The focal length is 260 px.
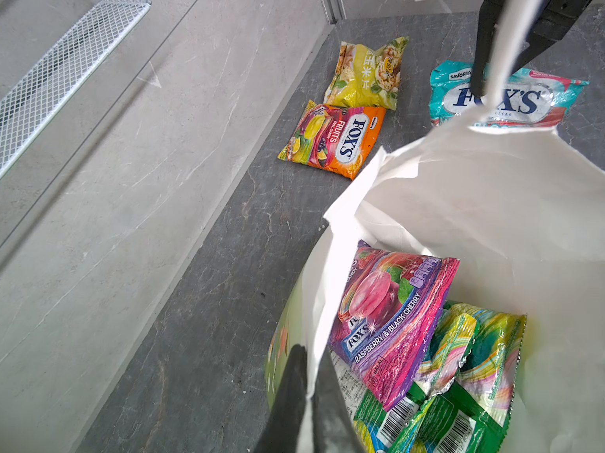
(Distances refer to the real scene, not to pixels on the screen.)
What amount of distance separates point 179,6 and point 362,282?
45.6cm

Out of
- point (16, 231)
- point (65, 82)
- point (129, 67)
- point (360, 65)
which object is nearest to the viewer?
point (65, 82)

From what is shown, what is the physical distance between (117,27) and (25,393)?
471mm

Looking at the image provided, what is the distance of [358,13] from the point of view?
1.933 ft

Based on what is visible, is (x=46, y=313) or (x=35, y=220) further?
(x=46, y=313)

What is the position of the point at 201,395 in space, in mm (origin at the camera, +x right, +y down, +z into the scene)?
(-143, 227, 395)

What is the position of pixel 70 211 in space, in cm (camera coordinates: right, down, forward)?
(-31.3, -2.0, 36.5)

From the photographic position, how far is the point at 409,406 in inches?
7.87

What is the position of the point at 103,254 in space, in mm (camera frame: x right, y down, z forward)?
(-302, 40, 413)

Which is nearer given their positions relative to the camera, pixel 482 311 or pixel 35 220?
pixel 482 311

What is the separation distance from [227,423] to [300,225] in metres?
0.275

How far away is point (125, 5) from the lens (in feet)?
0.898

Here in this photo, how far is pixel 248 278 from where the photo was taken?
0.439 m

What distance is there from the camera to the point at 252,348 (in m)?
0.391

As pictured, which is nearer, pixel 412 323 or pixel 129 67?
pixel 412 323

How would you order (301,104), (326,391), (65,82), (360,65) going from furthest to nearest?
(301,104) > (360,65) > (65,82) > (326,391)

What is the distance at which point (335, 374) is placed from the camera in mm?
83

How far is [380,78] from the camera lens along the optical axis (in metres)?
0.438

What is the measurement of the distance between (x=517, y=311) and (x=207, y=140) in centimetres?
49.3

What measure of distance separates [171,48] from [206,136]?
134 millimetres

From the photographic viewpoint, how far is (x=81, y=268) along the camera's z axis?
1.299 feet

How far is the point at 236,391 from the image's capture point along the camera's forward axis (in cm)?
37.7

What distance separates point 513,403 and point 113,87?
1.752 ft
